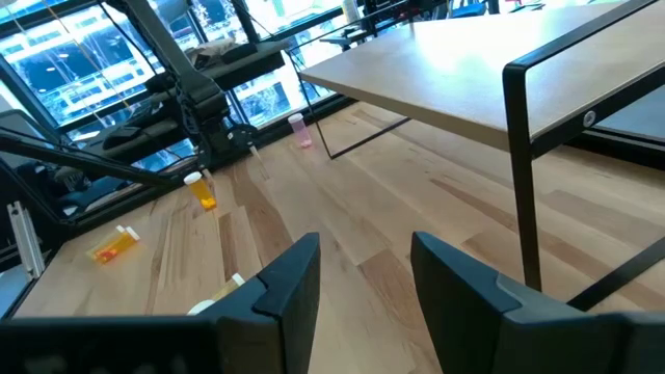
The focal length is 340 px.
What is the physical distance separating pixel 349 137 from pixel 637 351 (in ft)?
1.891

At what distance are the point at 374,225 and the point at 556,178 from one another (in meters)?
0.192

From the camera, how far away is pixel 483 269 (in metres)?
0.077

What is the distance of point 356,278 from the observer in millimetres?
316

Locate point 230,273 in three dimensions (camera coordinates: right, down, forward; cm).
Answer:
(-12.6, 10.0, 38.8)

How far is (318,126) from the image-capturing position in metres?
0.645

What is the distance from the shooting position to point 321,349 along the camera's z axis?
0.875 feet

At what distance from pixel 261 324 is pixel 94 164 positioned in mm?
719

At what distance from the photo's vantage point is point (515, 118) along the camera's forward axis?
0.145 meters

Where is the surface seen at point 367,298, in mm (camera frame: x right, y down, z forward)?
(24, 97, 293)

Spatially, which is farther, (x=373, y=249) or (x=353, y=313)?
(x=373, y=249)

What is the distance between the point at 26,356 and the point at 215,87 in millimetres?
699

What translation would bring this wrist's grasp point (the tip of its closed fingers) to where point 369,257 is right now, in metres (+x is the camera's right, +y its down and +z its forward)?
(0.019, 0.051, 0.225)

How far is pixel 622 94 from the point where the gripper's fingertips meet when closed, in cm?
15.6

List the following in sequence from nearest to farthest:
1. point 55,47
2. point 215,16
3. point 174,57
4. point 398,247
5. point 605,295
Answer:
point 605,295 → point 398,247 → point 174,57 → point 215,16 → point 55,47

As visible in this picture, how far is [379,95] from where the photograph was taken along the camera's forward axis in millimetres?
268

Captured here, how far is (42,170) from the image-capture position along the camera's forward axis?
2.197 ft

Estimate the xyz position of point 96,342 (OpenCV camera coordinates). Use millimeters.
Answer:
(-26, 16, 35)

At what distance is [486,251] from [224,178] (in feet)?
1.658

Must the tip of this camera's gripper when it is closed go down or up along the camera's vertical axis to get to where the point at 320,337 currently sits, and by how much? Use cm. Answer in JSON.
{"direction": "down", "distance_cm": 10.5}

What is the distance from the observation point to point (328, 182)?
0.491 m

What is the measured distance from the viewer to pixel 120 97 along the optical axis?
10.347 ft

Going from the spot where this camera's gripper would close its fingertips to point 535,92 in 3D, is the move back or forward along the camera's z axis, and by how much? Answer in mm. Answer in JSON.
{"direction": "forward", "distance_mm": 76}

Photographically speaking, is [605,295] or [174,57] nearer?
[605,295]

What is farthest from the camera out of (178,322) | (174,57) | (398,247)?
(174,57)

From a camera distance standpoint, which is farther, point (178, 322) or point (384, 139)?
point (384, 139)

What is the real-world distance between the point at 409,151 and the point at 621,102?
12.44 inches
